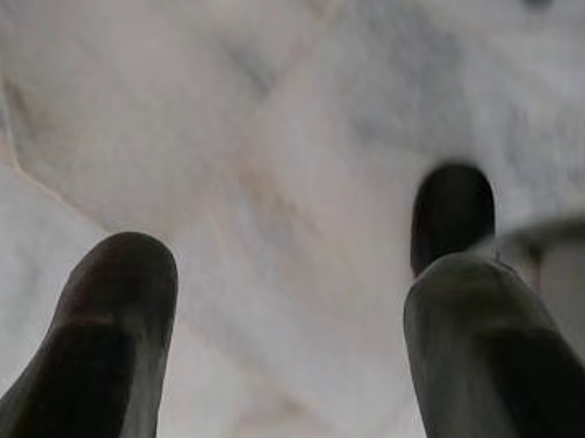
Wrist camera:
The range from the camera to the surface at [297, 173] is 640 mm.
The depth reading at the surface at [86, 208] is 661 mm.
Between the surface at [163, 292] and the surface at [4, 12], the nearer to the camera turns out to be the surface at [163, 292].
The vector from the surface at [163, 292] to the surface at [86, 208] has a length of 597 mm.
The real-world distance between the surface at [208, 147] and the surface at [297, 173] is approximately 89 mm.
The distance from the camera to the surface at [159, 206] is 654 mm.
